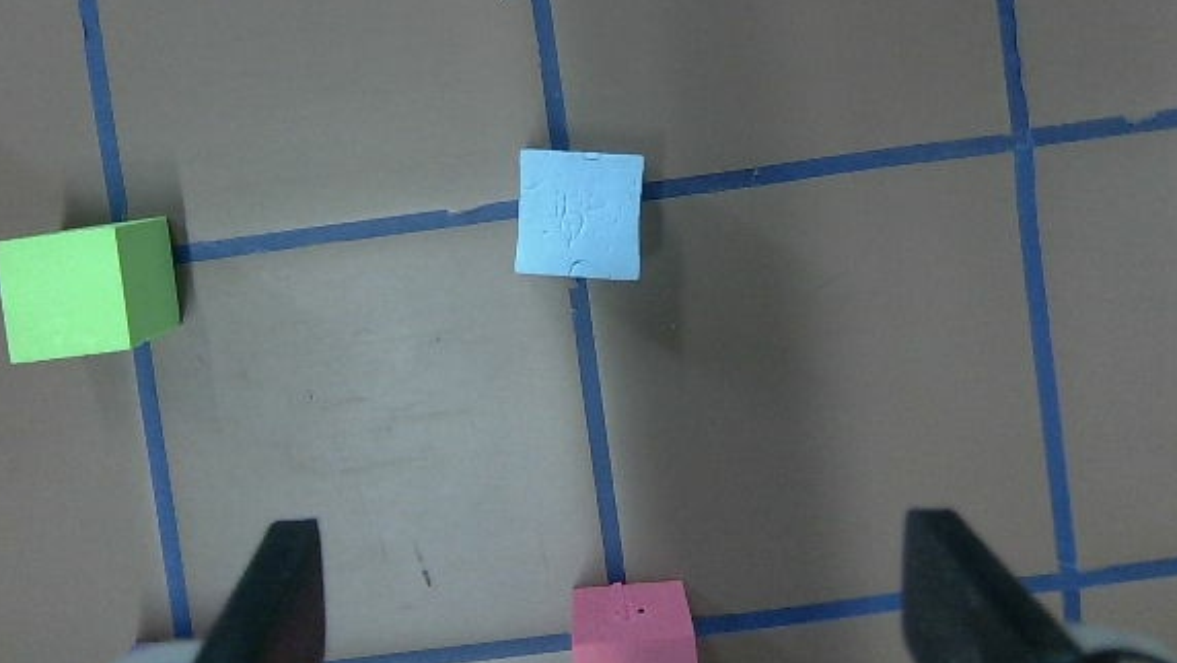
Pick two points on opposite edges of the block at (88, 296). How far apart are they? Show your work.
True size ≈ 6.0 cm
Edges: (79, 228), (97, 353)
Apparent size = √((97 - 79)² + (353 - 228)²) = 126 px
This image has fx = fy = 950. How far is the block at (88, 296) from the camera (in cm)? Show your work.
Distance from the camera = focal length · true size / apparent size = 950 · 6.0 / 126 = 45.2 cm
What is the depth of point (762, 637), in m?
0.51
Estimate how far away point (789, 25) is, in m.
0.49
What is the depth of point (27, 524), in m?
0.52
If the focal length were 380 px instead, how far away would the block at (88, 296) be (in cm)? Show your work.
Distance from the camera = focal length · true size / apparent size = 380 · 6.0 / 126 = 18.1 cm
